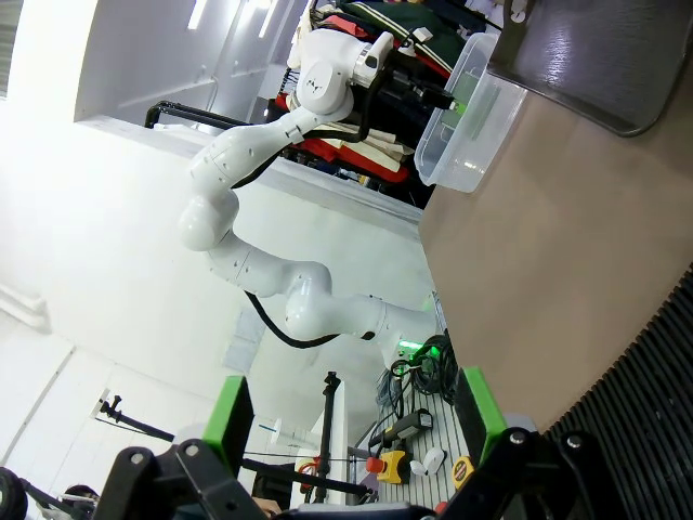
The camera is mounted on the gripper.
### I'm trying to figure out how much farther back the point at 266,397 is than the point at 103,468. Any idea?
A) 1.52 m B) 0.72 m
B

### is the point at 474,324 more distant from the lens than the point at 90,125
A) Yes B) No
B

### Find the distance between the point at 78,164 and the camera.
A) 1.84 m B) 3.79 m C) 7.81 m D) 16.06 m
A

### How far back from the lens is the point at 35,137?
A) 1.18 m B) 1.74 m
B

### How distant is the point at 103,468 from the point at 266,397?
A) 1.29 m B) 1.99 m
A

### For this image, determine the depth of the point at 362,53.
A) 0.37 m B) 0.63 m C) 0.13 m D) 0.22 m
B

